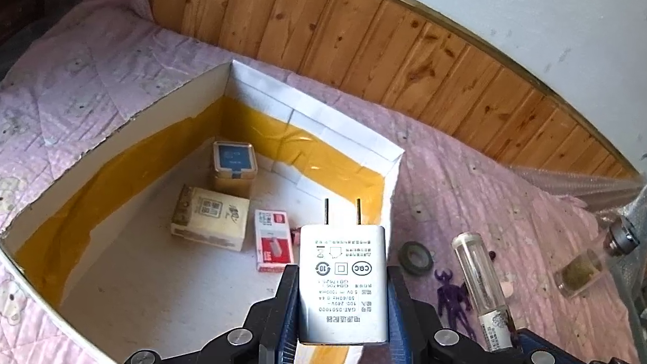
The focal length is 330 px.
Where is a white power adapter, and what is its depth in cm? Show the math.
Position in the image: (342, 261)
Edges: (299, 271), (385, 271)
Apparent size = 385 − 299 = 86 px
Real size ≈ 2.9 cm
Depth = focal length × real size / apparent size = 330 × 2.9 / 86 = 11.1 cm
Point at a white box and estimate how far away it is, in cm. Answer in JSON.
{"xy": [95, 251], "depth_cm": 23.4}
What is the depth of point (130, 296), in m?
0.24
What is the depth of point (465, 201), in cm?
55.4
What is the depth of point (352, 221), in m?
0.40
